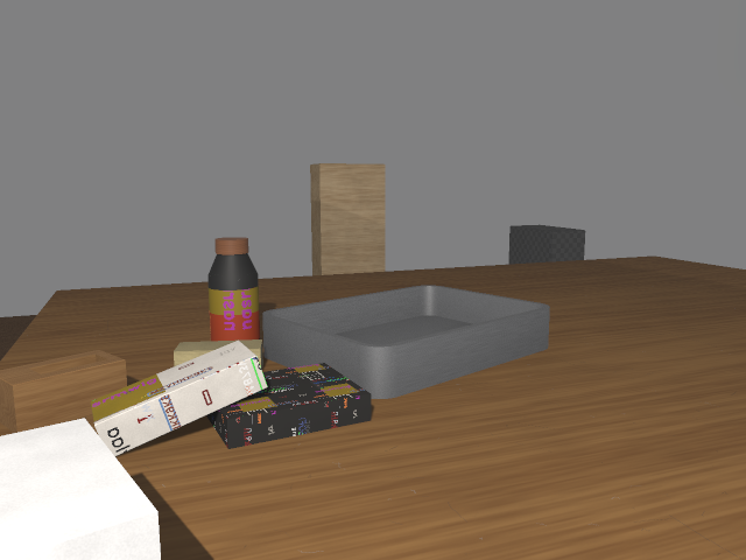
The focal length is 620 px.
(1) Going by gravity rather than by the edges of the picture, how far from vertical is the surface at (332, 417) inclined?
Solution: 0°
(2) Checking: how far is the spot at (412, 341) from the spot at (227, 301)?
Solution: 181 millimeters
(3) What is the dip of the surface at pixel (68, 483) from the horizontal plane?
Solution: 0°
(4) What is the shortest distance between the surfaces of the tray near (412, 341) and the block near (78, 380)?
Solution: 137 millimeters
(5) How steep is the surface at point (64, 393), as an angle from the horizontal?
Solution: 90°
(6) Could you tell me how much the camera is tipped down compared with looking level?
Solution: 9°
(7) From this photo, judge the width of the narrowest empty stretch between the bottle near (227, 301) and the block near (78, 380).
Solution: 109 millimeters
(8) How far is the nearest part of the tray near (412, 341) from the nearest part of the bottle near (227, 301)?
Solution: 5 millimeters
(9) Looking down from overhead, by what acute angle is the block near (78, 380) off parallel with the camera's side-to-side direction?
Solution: 49°
